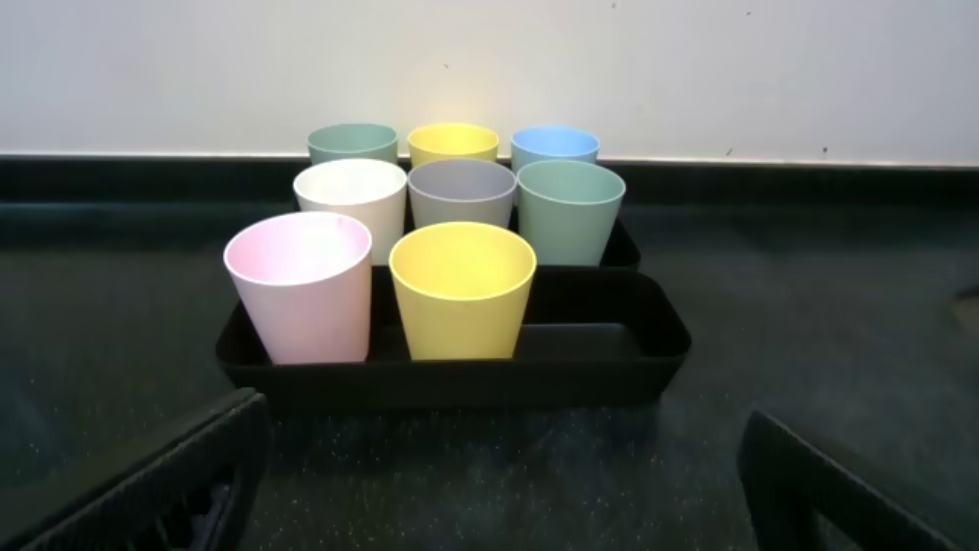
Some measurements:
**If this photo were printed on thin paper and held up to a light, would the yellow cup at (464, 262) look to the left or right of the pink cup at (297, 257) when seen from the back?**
left

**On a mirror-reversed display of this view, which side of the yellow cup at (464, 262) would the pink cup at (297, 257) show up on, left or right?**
right

